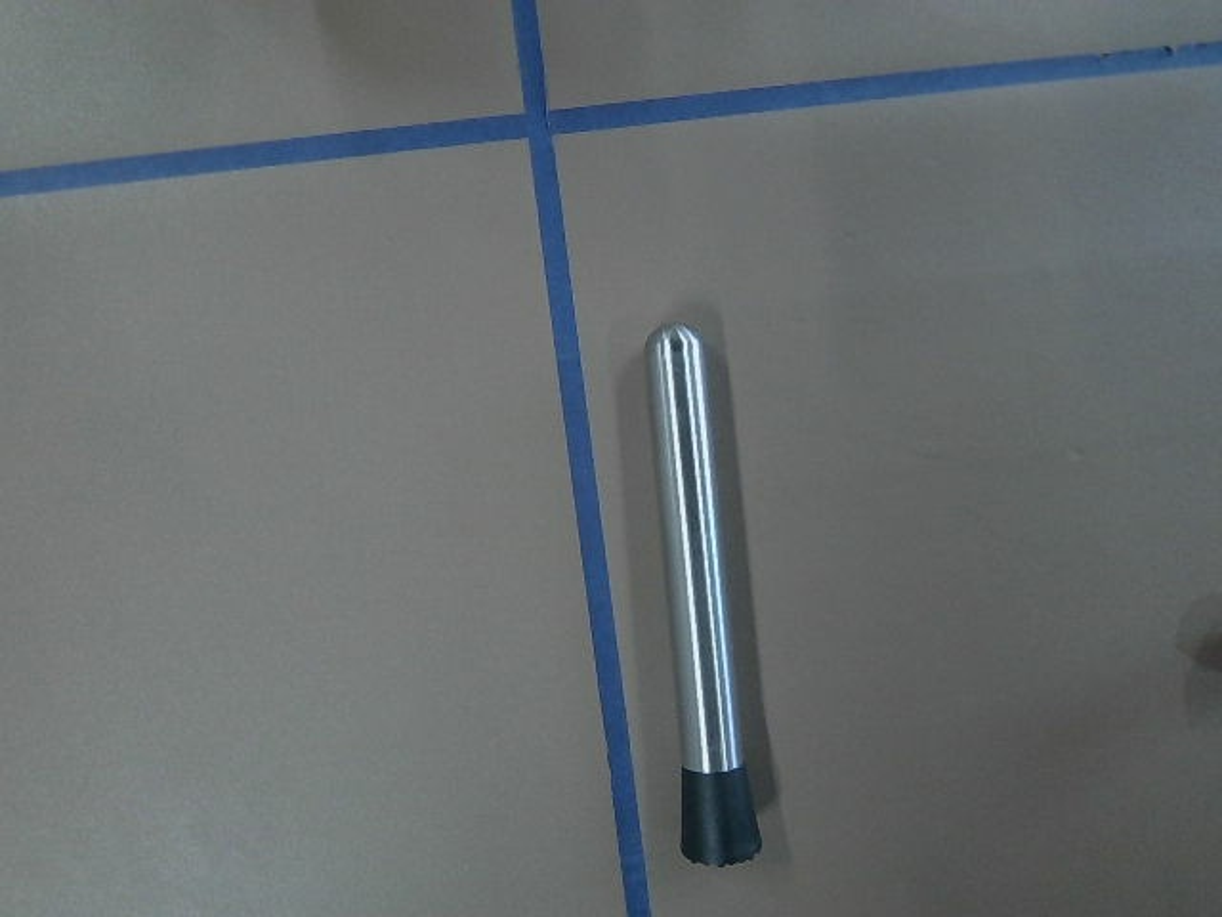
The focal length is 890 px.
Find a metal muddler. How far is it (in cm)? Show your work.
Pixel: (718, 812)
Edges: (661, 328), (723, 865)
Apparent span = √((723 − 661)² + (865 − 328)²) = 541 px
Actual span ≈ 21.1 cm
Distance from the camera = focal length × actual span ÷ apparent span = 890 × 21.1 ÷ 541 = 34.7 cm
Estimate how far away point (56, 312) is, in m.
0.347
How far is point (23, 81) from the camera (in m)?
0.344
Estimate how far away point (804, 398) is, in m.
0.364
